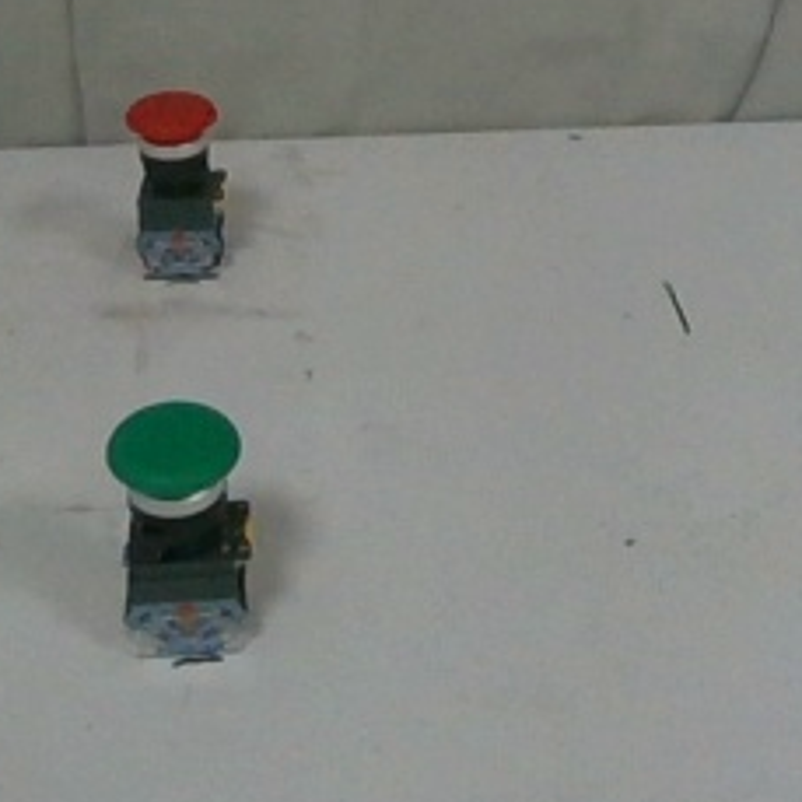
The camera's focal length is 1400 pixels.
I'd like to know the width of the green button at (169, 453). I need it in cm. A rough figure will do. Just the number.
Answer:
4
Compare the depth of the green button at (169, 453) and the red-capped button at (162, 120); which is closer to the camera?
Answer:
green button
